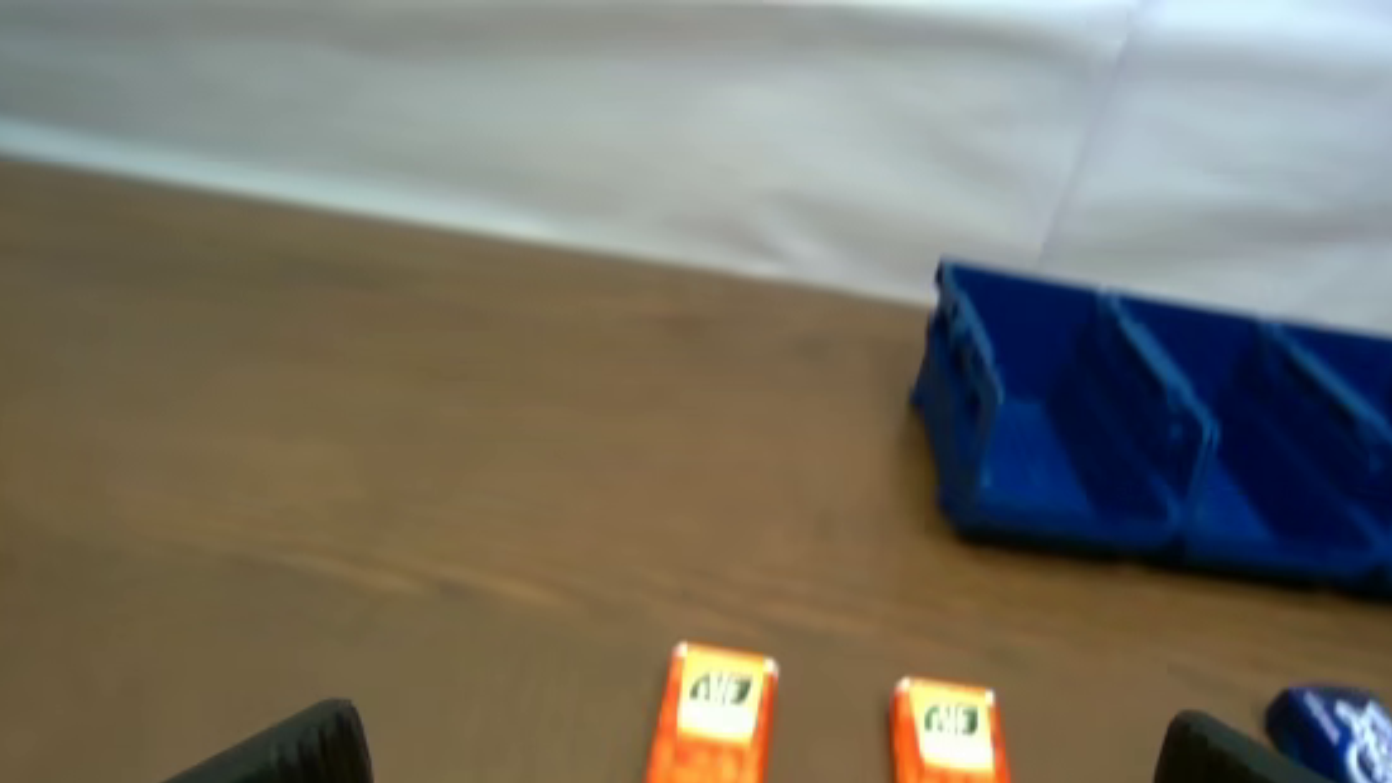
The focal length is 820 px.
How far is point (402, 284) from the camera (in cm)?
50.7
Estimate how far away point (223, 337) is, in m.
0.43
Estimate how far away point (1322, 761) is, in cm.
29.3
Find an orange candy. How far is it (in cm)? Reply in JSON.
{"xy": [708, 748], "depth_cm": 26.4}
